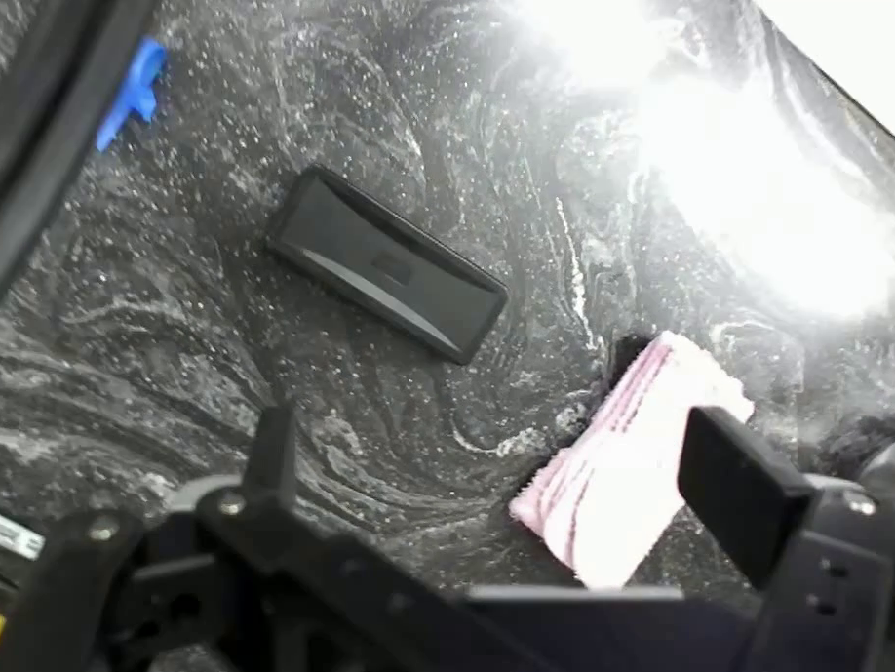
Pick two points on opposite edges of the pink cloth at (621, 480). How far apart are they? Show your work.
Physical span ~ 14.2 cm
Endpoints: (557, 556), (720, 367)
Apparent span = sqrt((720 - 557)**2 + (556 - 367)**2) = 250 px
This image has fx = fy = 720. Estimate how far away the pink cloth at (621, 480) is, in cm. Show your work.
Distance = focal length * physical span / apparent span = 720 * 14.2 / 250 = 40.9 cm
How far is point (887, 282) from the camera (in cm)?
44.4
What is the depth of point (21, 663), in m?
0.082
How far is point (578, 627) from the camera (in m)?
0.090
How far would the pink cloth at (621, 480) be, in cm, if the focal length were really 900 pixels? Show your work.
Distance = focal length * physical span / apparent span = 900 * 14.2 / 250 = 51.1 cm
